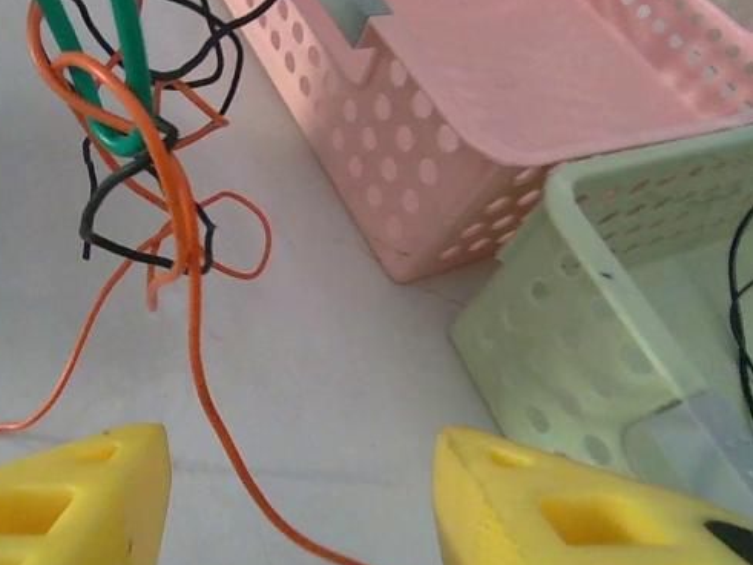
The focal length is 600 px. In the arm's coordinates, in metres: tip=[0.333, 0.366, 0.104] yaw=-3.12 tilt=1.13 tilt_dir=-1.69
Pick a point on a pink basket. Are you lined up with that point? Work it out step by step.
Pink basket: pixel (539, 42)
Spot straight below the gripper: (205, 552)
Error right in the picture ~ 0.173 m
Error up in the picture ~ 0.285 m
Picture right, in the arm's axes = (cos(yaw), sin(yaw)) = (cos(-3.12), sin(-3.12)) = (-1.000, -0.022)
Picture up, in the arm's axes = (-sin(yaw), cos(yaw)) = (0.022, -1.000)
Move = error right * picture right + error up * picture up = 0.173 * (-1.000, -0.022) + 0.285 * (0.022, -1.000) = (-0.167, -0.289) m
New position = tip + move = (0.333, 0.366) + (-0.167, -0.289) = (0.166, 0.077) m
Length of the move = sqrt((-0.167)**2 + (-0.289)**2) = 0.334 m
Lined up (within 0.02 m)? 0.334 >= 0.02, so no
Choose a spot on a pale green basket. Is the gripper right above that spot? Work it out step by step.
Pale green basket: pixel (594, 344)
Spot straight below the gripper: (205, 552)
Error right in the picture ~ 0.089 m
Error up in the picture ~ 0.045 m
Picture right, in the arm's axes = (cos(yaw), sin(yaw)) = (cos(-3.12), sin(-3.12)) = (-1.000, -0.022)
Picture up, in the arm's axes = (-sin(yaw), cos(yaw)) = (0.022, -1.000)
Move = error right * picture right + error up * picture up = 0.089 * (-1.000, -0.022) + 0.045 * (0.022, -1.000) = (-0.088, -0.047) m
New position = tip + move = (0.333, 0.366) + (-0.088, -0.047) = (0.245, 0.319) m
Length of the move = sqrt((-0.088)**2 + (-0.047)**2) = 0.100 m
Lined up (within 0.02 m)? 0.100 >= 0.02, so no
